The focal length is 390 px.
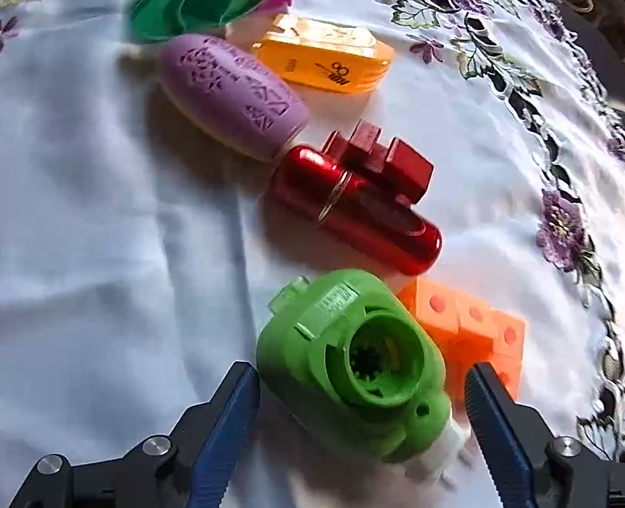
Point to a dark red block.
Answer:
(377,155)

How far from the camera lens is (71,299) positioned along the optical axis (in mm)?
118

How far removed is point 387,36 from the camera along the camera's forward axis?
0.710ft

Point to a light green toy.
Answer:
(364,366)

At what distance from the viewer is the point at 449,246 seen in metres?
0.179

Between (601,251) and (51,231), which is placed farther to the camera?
(601,251)

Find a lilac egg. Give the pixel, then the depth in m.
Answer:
[237, 92], 0.140 m

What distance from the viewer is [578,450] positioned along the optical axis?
0.062m

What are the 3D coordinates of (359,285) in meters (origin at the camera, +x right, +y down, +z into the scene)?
(0.014, 0.010, 0.118)

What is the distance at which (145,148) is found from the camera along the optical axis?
0.146 m

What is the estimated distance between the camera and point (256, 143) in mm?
145

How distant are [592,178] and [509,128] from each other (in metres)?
0.096

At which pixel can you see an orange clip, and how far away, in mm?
[326, 63], 172 mm

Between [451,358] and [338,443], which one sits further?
[451,358]

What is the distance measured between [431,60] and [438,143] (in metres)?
0.070

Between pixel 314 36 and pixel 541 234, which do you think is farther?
pixel 541 234

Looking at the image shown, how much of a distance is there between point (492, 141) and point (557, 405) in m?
0.161

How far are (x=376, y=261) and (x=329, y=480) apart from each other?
8.8cm

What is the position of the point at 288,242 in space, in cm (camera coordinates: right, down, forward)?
(-0.9, -0.4, 15.3)

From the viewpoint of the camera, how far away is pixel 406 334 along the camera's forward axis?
0.360 ft

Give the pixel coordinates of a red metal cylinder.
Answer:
(364, 213)

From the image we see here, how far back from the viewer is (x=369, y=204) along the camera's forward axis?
14.4 centimetres
